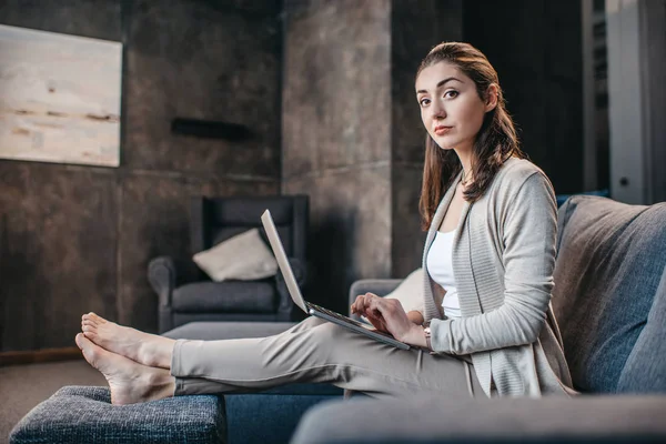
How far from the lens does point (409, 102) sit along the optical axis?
443 cm

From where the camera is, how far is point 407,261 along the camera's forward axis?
4305 millimetres

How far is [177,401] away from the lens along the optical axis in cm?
129

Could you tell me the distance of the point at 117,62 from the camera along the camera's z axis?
15.2 ft

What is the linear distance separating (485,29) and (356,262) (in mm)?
2315

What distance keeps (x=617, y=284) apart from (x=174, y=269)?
3022 mm

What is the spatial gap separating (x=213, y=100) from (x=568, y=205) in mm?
3748

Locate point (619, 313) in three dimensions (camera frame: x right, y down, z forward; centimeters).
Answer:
(67, 21, 137)

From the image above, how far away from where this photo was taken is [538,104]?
537cm

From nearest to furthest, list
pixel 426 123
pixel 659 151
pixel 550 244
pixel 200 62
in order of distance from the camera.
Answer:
1. pixel 550 244
2. pixel 426 123
3. pixel 659 151
4. pixel 200 62

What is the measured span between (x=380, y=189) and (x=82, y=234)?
2289mm

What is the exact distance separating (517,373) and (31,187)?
158 inches

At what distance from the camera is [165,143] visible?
484 centimetres

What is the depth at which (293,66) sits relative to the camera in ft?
17.4

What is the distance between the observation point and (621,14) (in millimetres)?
4074

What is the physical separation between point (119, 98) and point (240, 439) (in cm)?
353

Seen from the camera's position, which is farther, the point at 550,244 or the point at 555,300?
the point at 555,300

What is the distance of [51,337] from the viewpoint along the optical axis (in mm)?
4301

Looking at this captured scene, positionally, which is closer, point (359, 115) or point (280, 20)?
point (359, 115)

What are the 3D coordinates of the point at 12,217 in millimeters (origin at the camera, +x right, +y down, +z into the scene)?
(-2295, -36, 4199)

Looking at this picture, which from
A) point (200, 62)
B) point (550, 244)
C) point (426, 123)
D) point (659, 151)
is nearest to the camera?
point (550, 244)

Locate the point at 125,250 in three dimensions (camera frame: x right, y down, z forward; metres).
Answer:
(-1.63, 0.22, 4.62)

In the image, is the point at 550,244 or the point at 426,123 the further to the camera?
the point at 426,123
